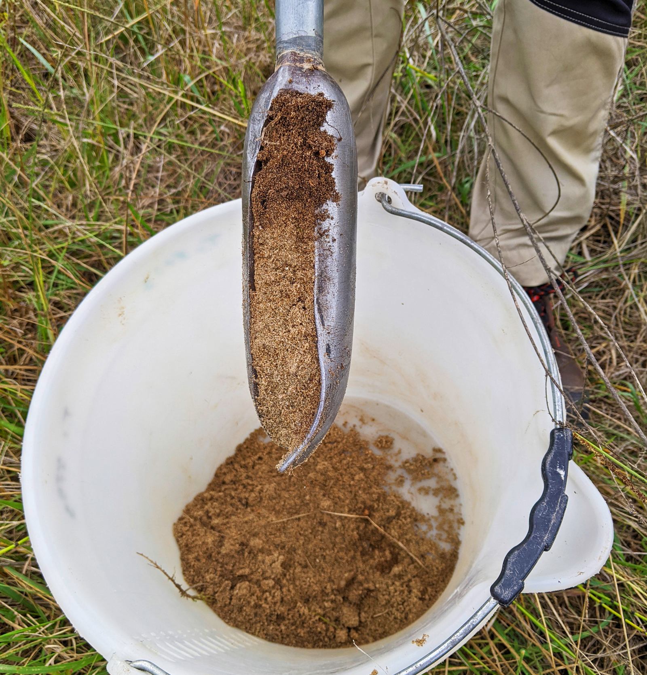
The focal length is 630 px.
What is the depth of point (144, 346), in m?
0.519
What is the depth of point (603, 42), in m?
0.477
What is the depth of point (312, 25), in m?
0.377
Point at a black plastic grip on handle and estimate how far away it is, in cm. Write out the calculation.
Location: (538, 520)
Edges: (505, 606), (571, 432)
Span in pixels = √((571 - 505)² + (606 - 432)²) = 186 px
Physical span ≈ 10.4 cm
Distance = focal length × physical span / span in pixels = 630 × 10.4 / 186 = 35.2 cm
